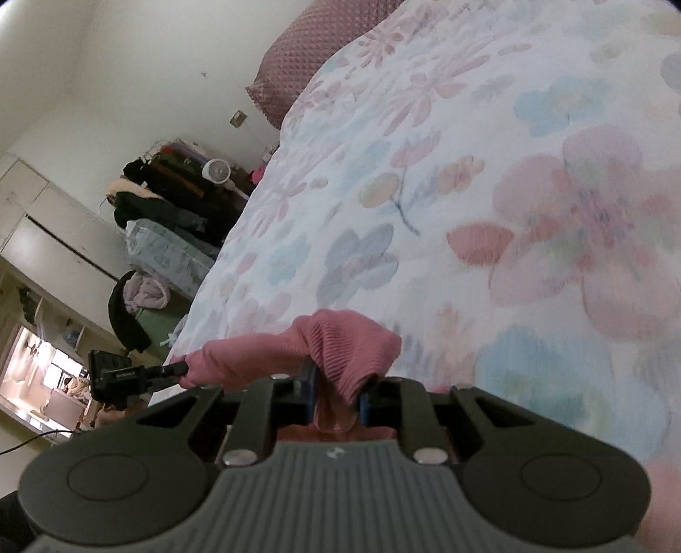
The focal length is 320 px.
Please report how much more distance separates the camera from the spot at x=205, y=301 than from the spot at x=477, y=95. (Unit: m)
0.65 m

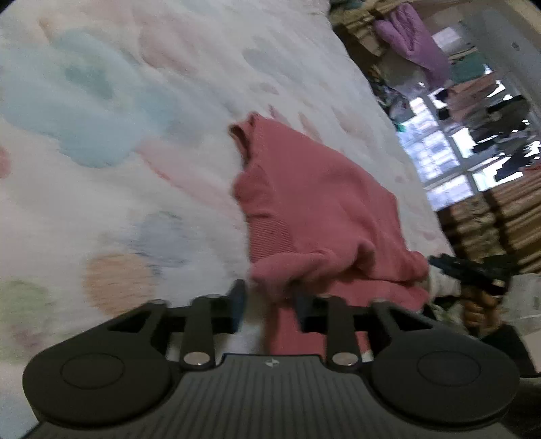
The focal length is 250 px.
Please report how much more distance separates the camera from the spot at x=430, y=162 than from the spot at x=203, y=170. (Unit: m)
2.31 m

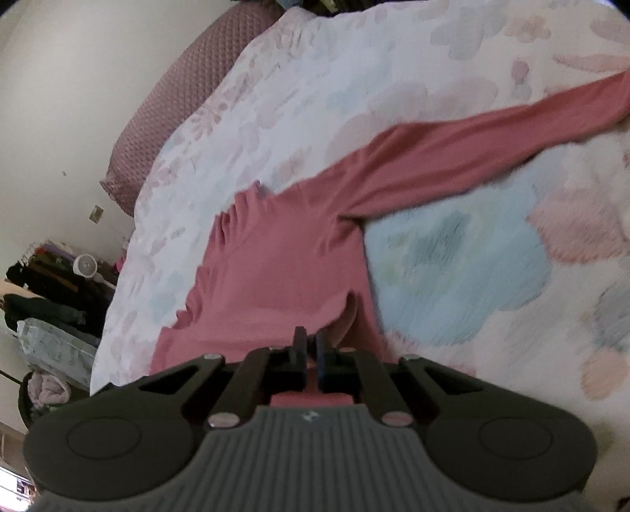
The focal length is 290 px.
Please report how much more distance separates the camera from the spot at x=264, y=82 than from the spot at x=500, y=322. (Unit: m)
0.96 m

